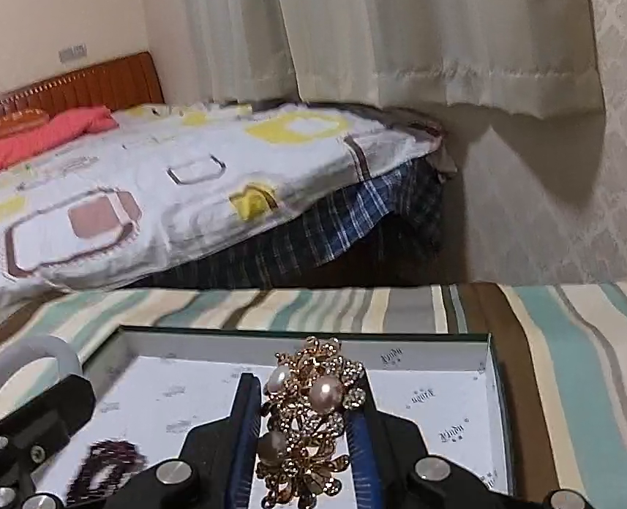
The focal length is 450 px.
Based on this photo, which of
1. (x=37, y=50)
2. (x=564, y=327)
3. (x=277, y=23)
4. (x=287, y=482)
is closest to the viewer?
(x=287, y=482)

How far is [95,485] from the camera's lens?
0.252 metres

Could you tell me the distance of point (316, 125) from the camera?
1.035m

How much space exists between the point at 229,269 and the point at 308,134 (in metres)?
0.372

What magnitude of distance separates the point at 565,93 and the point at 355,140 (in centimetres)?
43.7

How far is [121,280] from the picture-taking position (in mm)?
666

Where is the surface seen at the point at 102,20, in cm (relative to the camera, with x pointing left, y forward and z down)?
(129.9, 229.0, -147.9)

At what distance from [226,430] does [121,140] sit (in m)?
1.647

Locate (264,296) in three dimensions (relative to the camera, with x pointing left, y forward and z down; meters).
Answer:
(0.057, 0.514, 0.048)

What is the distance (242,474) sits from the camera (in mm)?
79

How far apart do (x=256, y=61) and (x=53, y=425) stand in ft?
4.358

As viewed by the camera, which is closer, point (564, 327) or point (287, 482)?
point (287, 482)

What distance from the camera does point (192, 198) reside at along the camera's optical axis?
2.592 ft

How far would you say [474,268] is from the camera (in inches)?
41.05

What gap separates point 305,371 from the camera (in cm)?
12.6

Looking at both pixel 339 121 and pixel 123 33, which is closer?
pixel 339 121

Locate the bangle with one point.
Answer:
[20,361]

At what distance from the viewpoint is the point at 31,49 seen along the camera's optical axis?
2075mm
